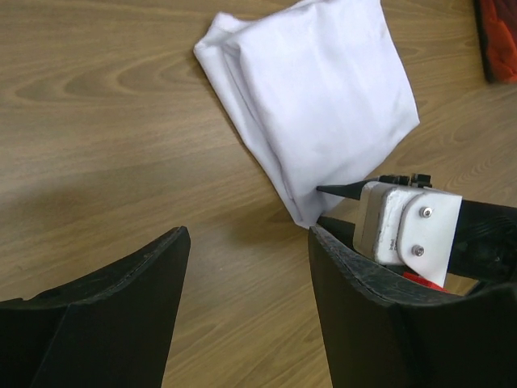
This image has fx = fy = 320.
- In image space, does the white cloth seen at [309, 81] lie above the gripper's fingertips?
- Yes
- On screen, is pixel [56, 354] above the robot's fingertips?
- No
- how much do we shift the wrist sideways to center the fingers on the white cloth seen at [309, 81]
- Right 5 centimeters
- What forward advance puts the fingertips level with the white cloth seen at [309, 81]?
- 20 centimeters
